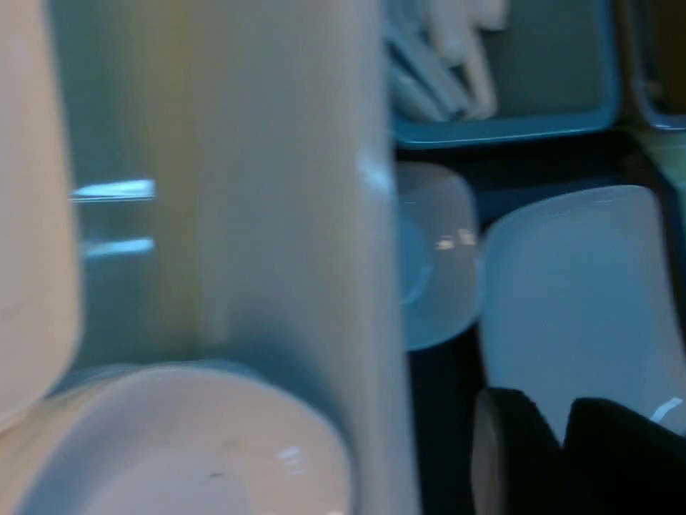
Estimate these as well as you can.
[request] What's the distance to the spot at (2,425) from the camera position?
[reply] Approximately 24.2 cm.
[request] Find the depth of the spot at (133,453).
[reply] Depth: 21.9 cm.
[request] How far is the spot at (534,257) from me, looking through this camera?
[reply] Its depth is about 45.1 cm.
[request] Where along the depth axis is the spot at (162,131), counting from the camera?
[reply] About 33.8 cm from the camera.
